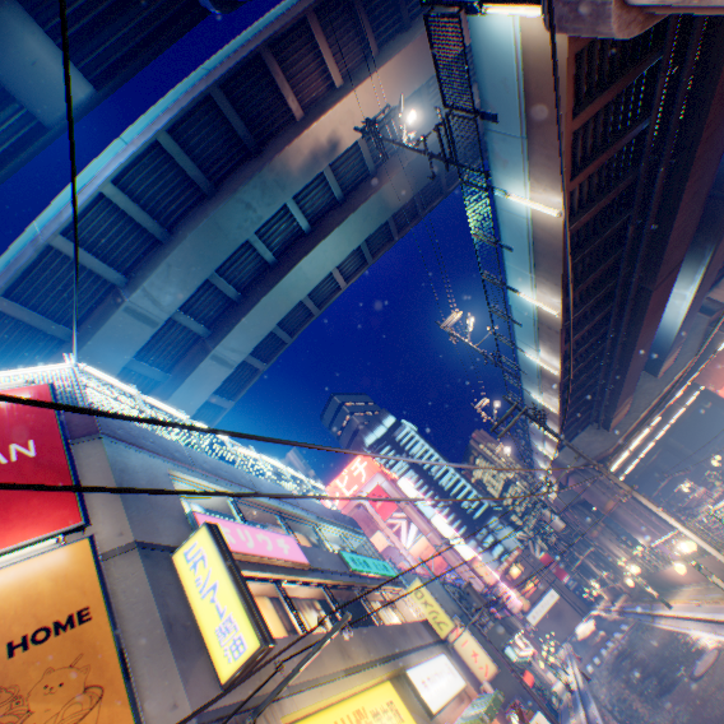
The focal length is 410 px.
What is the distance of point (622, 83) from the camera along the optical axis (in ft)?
31.1

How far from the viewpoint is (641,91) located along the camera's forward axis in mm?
10442

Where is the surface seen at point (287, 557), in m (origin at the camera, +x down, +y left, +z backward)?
(5.46, 2.08, -11.55)

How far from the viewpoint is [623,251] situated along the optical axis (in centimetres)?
1491

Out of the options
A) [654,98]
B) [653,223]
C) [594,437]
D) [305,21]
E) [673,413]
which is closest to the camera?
[654,98]

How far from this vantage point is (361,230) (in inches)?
988

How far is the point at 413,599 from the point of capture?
19209mm

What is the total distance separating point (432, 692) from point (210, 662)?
379 inches

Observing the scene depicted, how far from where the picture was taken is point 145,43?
16.8 metres

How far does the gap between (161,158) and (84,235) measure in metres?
4.77

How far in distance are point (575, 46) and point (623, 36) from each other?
1.84 metres

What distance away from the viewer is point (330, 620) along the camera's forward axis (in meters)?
12.6

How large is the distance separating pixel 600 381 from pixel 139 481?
945 inches

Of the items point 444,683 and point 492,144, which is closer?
point 492,144

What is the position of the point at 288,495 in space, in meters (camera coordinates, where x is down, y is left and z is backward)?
(1.24, 0.68, -3.83)

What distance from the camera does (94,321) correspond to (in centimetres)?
1969

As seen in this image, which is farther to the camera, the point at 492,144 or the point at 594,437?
the point at 594,437

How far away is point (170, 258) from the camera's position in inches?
755

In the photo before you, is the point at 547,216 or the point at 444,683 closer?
the point at 547,216

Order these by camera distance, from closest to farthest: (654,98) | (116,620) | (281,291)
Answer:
(116,620)
(654,98)
(281,291)

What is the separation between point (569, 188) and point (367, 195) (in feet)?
50.7

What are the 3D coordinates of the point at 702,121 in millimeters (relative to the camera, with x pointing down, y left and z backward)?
(-6179, -8758, -10195)

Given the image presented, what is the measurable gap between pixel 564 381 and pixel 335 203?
1657 cm
